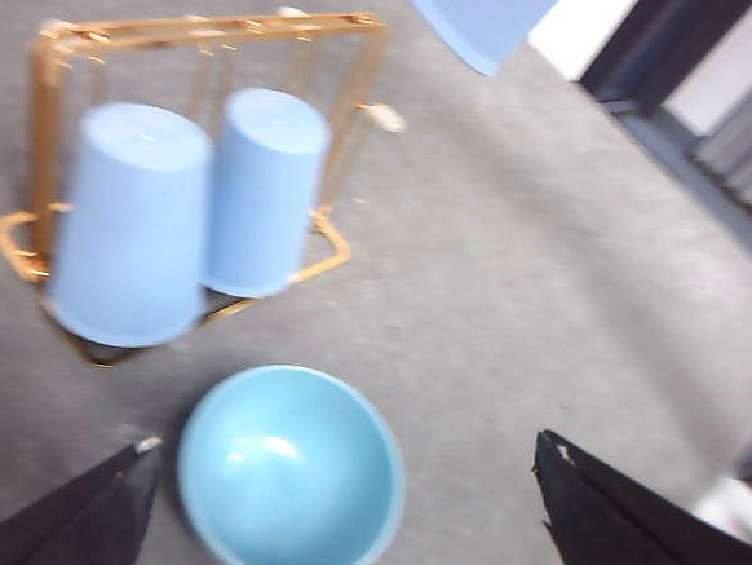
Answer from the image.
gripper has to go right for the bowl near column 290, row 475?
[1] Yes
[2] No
2
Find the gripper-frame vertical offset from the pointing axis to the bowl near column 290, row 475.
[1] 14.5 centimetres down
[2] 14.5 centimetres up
1
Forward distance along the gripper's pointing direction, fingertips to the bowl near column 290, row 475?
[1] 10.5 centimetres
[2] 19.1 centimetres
2
